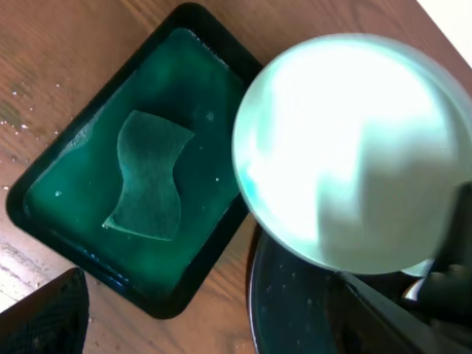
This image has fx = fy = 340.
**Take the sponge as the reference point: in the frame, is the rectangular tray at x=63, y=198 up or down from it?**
Down.

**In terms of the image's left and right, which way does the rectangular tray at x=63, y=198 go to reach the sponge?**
Right.

